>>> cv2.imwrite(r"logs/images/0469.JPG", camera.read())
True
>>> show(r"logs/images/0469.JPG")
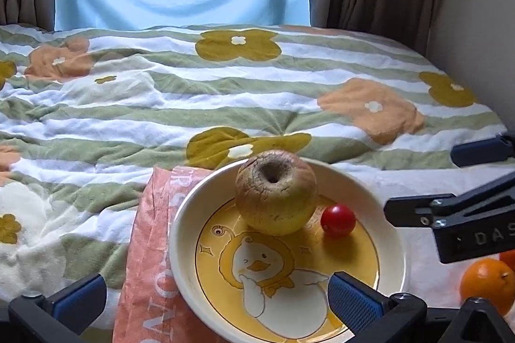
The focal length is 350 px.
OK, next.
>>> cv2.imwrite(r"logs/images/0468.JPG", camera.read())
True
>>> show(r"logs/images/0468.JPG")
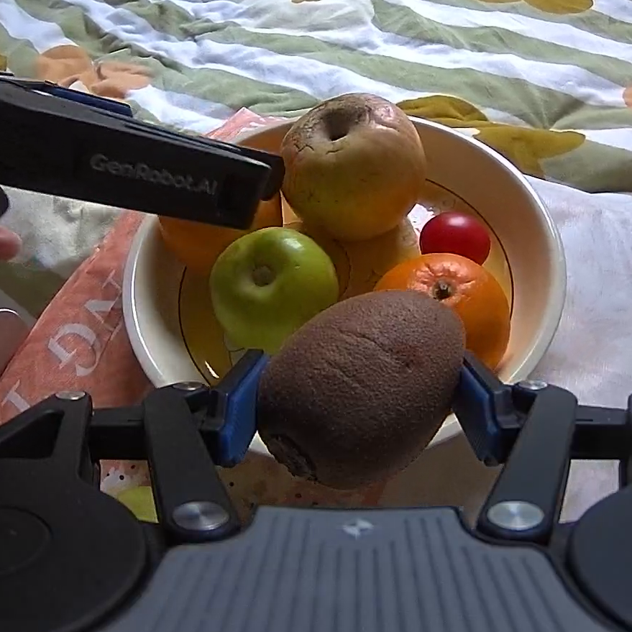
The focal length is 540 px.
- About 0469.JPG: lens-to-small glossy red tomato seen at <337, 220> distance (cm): 29.1
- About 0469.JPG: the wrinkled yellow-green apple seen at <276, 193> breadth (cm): 6.7
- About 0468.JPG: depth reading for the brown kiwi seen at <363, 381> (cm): 11.5
